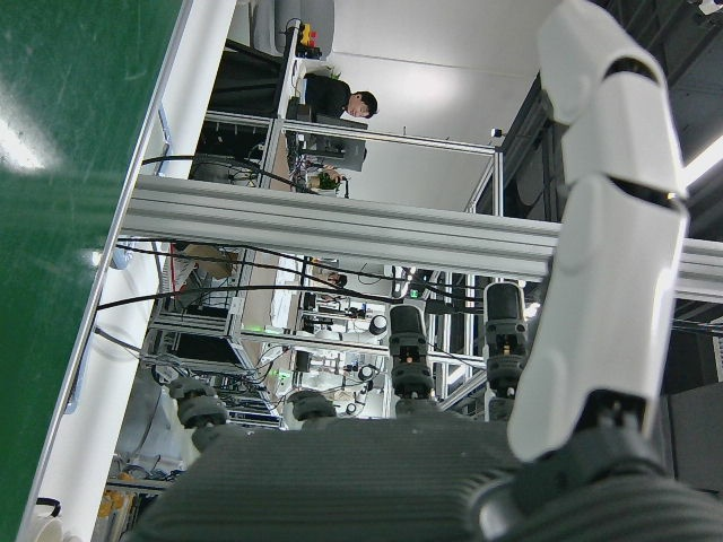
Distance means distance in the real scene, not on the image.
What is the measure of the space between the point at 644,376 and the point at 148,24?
0.422 m

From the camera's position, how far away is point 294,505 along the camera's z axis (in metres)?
0.091

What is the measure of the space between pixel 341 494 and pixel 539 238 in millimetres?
513

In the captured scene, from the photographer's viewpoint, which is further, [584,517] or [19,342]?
[19,342]

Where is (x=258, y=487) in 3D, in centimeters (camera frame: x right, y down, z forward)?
(-1.9, 3.9, 9.5)

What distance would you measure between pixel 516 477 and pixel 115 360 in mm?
1134

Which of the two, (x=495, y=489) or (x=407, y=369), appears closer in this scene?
(x=495, y=489)

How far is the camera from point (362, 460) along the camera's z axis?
10.4 cm

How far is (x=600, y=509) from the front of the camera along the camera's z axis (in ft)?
0.265

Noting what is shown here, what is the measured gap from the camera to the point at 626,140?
105 millimetres

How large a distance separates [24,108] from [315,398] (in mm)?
202

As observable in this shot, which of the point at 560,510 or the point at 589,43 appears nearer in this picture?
the point at 560,510

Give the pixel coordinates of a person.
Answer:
(346, 102)

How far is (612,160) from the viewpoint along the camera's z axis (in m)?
0.105

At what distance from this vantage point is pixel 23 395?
0.968 feet

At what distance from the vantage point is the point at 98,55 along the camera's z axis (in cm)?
32.2

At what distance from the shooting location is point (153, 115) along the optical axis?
1.420 ft

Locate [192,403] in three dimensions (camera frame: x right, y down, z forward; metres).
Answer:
(-0.066, 0.050, 0.203)
